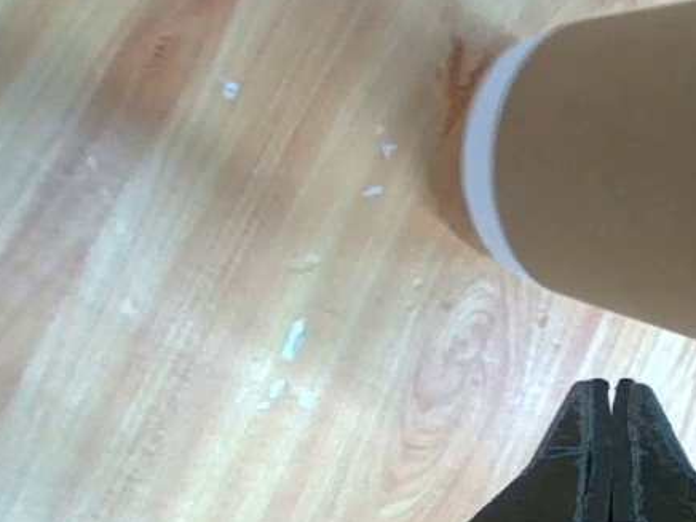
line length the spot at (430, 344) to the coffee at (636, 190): 3.2 inches
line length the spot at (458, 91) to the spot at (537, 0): 1.4 inches
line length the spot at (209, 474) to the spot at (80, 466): 1.0 inches
